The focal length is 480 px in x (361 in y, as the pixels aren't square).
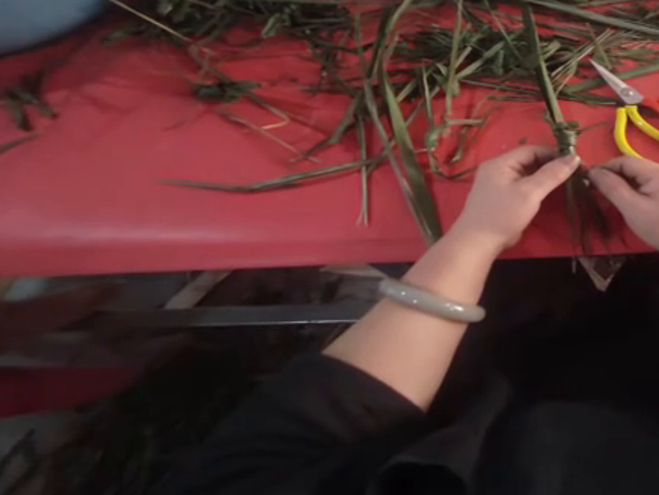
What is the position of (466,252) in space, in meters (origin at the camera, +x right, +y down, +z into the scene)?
(0.086, 0.010, 0.333)

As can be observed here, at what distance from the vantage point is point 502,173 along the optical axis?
327 millimetres

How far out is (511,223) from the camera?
32.2 centimetres

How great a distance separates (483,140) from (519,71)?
114 mm

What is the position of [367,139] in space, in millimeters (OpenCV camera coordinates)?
(26, -129, 466)

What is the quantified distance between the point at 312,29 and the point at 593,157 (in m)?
0.40

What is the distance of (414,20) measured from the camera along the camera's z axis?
52.1cm

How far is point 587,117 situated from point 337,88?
0.869 ft

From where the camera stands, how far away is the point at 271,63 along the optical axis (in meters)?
0.57

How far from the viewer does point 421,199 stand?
414 mm

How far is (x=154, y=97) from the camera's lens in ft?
1.91

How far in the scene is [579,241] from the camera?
1.120 feet

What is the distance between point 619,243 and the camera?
0.34 m

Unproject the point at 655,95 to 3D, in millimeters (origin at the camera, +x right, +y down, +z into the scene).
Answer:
(288, -179, 361)

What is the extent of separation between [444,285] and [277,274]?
37.85 inches

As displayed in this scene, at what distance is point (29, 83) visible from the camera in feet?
2.22

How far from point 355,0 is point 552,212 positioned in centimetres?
42.4
